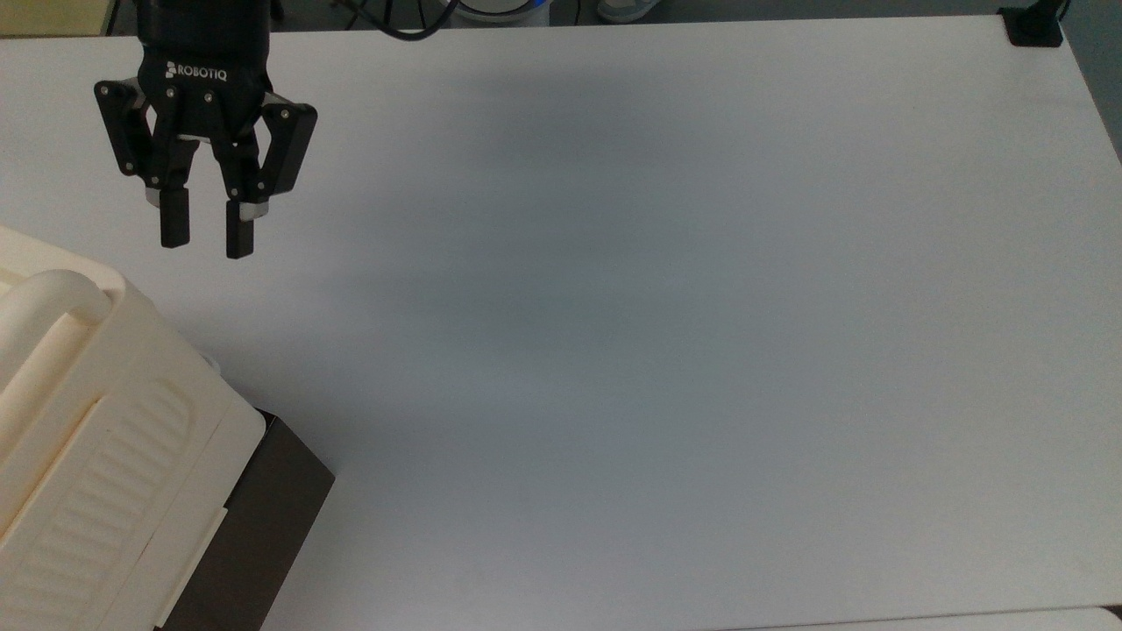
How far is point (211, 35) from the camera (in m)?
0.448
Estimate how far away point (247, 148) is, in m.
0.497
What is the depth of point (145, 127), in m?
0.509
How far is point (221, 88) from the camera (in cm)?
47.5
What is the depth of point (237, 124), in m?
0.481
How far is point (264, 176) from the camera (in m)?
0.485
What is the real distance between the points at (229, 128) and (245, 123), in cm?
1.0
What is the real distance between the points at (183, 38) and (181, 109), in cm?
5.3
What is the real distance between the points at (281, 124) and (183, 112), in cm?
6.6
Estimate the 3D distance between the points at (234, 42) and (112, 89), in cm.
9.5
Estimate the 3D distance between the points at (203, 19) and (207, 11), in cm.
0.5
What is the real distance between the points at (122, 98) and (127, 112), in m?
0.009
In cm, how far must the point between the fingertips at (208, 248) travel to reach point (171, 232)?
2.4
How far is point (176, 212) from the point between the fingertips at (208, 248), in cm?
3.0
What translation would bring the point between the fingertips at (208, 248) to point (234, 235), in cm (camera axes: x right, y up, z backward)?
2.5, 0.7, 1.8
